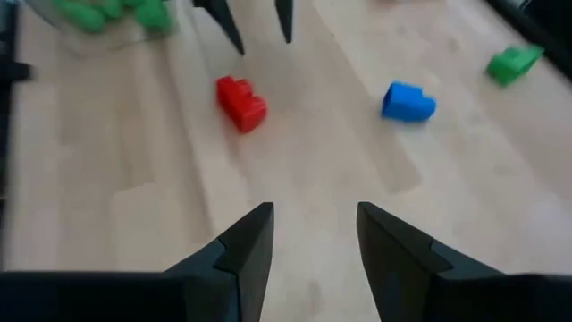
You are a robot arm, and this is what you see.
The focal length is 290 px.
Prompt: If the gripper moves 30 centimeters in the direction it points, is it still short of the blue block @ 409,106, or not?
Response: No

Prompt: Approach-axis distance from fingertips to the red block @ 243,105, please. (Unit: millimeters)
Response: 230 millimeters

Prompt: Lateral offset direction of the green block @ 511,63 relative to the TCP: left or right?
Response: Right

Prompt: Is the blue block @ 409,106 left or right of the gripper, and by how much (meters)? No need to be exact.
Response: Right: 0.13 meters

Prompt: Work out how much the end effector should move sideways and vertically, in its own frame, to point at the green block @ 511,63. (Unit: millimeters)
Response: Right: 292 millimeters; up: 45 millimeters

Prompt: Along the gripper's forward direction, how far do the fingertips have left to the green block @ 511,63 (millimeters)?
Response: 317 millimeters

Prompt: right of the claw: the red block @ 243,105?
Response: No

